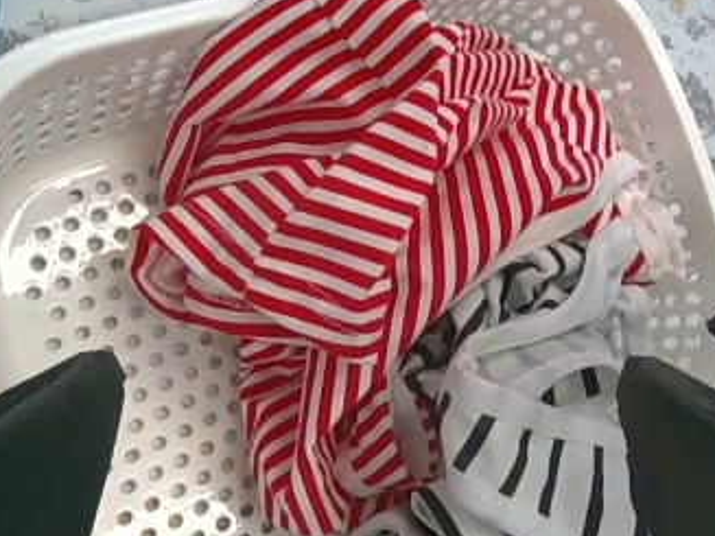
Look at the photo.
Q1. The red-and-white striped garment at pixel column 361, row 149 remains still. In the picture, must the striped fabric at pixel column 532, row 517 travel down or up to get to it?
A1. up

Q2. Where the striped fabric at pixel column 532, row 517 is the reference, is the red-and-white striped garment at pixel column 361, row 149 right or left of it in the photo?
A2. left

